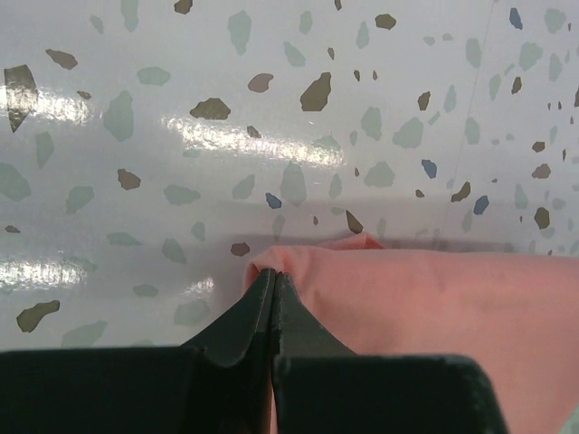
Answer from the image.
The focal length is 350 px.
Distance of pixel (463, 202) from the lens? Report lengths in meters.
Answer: ~0.246 m
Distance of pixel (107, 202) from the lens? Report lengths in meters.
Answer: ~0.164 m
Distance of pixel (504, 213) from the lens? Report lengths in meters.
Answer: ~0.264 m
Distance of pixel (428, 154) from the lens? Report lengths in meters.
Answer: ~0.228 m
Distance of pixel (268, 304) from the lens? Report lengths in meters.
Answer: ~0.104 m
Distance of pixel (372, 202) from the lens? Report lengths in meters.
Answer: ~0.218 m
